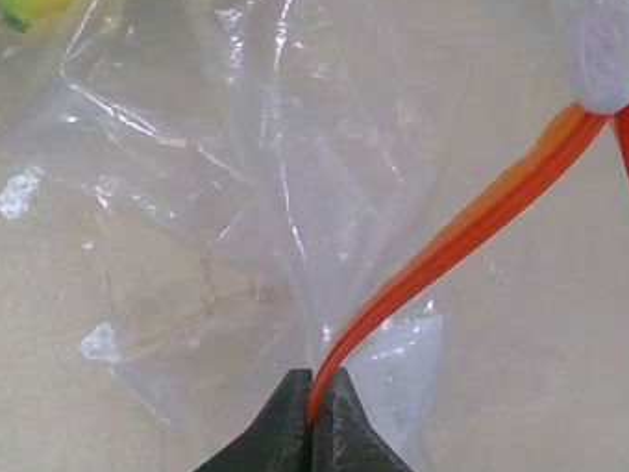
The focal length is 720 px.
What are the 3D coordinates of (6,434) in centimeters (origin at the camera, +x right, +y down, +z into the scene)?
(-12.7, 8.2, 30.2)

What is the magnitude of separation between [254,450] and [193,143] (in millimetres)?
217

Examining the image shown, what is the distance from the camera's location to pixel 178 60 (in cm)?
29.8

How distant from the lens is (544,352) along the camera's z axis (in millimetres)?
338

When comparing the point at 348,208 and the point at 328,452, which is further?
the point at 348,208

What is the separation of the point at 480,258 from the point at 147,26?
0.574ft

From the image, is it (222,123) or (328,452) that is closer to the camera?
(328,452)

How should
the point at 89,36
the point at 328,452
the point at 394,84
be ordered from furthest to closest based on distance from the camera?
the point at 394,84
the point at 89,36
the point at 328,452

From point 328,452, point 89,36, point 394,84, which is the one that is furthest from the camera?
point 394,84

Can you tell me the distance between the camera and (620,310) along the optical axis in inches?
13.49

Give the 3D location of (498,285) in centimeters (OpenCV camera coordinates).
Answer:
(8.6, 2.3, 33.2)

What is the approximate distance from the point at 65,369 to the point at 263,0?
0.173 metres

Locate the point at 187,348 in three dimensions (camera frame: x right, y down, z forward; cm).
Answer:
(-5.4, 4.9, 31.1)

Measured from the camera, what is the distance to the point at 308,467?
0.318 feet

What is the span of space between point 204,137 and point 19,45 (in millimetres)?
80

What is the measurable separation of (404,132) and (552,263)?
9.6 cm

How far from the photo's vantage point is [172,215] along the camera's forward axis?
0.306 m

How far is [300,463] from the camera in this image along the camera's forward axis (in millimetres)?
97

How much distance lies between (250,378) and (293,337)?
0.084ft

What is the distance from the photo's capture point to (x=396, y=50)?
0.312 metres

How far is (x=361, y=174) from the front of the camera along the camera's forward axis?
1.027 ft

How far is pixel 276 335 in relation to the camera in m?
0.317
